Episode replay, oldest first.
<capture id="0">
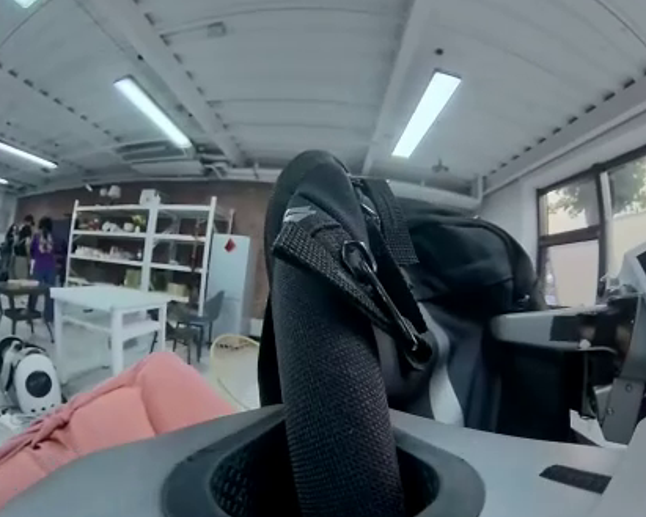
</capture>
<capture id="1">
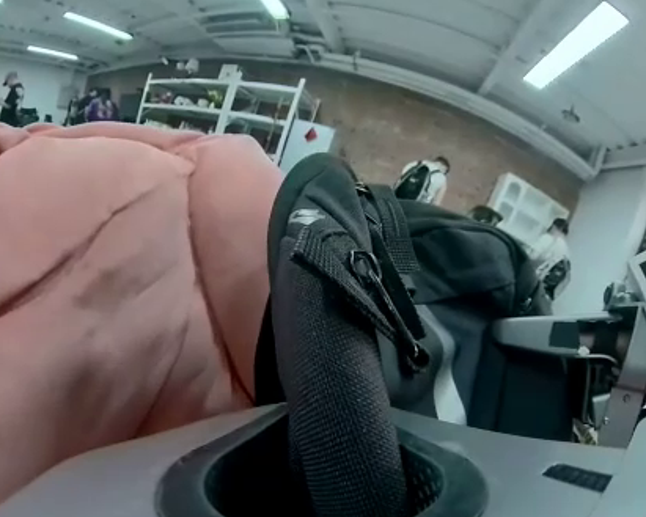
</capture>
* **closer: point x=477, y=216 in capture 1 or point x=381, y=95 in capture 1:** point x=477, y=216 in capture 1
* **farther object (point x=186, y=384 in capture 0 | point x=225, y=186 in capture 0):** point x=225, y=186 in capture 0
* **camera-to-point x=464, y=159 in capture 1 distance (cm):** 289
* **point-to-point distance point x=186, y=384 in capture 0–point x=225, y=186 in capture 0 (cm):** 388
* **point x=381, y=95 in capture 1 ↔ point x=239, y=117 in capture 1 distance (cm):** 193
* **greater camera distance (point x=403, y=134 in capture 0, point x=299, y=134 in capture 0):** point x=299, y=134 in capture 0
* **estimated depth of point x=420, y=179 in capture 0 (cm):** 383
